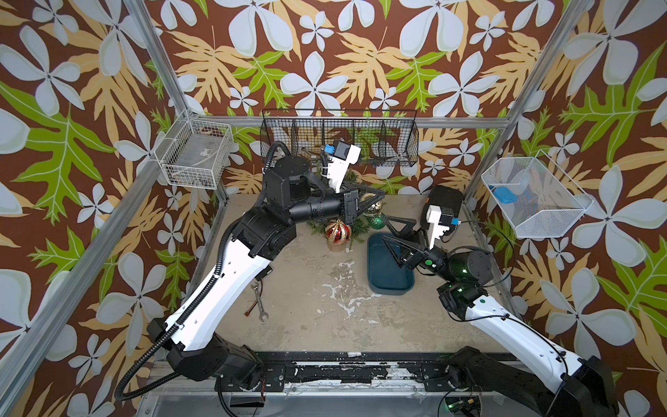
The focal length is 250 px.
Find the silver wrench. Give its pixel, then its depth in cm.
(254, 285), 93.6 cm
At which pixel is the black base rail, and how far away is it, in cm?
(360, 370), 77.4 cm
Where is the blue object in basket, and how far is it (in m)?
(504, 194), 0.880 m
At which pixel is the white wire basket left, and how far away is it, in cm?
(196, 153), 87.4 cm
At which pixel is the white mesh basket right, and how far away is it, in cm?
(547, 204), 80.1 cm
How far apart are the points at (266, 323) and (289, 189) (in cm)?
62.2
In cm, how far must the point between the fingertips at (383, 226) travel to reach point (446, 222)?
13.0
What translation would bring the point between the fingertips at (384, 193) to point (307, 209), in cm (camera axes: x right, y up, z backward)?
-15.0, -3.6, 5.5
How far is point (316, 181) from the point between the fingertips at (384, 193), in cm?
17.1
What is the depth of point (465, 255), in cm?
51.5
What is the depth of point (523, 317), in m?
0.92
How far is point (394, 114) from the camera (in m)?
0.94
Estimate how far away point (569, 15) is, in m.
0.70
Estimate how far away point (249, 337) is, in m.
0.83
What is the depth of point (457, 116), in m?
0.96
